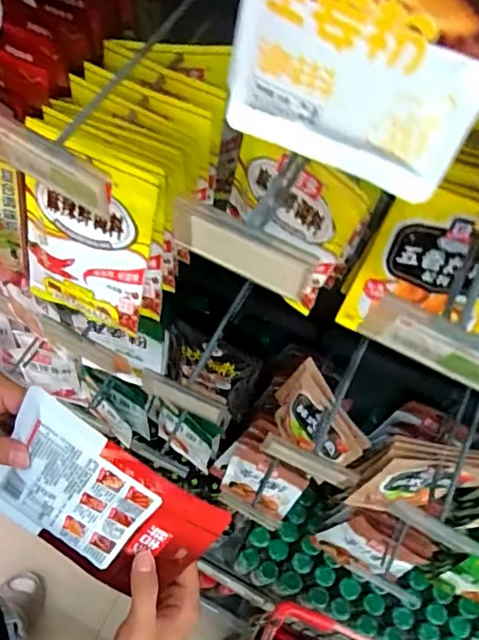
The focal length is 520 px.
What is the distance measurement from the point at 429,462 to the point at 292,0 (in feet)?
1.56

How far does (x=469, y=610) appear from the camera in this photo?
0.98m

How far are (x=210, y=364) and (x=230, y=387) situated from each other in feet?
0.15

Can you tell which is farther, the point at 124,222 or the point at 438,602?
the point at 438,602

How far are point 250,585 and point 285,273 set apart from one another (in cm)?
88.7

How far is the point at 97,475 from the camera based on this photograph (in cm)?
34.8

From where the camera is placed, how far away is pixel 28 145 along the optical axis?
36.8 centimetres

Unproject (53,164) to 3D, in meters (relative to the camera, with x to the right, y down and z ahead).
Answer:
(-0.134, -0.101, 0.375)

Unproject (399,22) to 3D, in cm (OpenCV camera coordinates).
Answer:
(6.3, -11.9, 27.2)

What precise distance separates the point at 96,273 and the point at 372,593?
0.86 m

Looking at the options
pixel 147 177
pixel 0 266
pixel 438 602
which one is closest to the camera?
pixel 147 177

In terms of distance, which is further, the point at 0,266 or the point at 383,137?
the point at 0,266

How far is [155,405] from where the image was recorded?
0.97m

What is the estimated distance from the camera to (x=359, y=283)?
0.52m

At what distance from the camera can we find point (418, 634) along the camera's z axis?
93.6cm

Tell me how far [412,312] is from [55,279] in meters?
0.32

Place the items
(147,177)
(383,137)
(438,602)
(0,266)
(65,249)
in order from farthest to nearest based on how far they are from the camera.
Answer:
(438,602), (0,266), (65,249), (147,177), (383,137)

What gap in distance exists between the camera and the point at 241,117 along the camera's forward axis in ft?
1.12

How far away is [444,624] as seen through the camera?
967 mm

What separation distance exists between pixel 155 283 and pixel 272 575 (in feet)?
2.37

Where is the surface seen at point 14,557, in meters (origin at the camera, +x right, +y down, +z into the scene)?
(-0.636, 0.673, 1.256)

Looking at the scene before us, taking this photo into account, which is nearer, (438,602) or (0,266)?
(0,266)

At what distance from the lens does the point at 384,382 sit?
1046mm
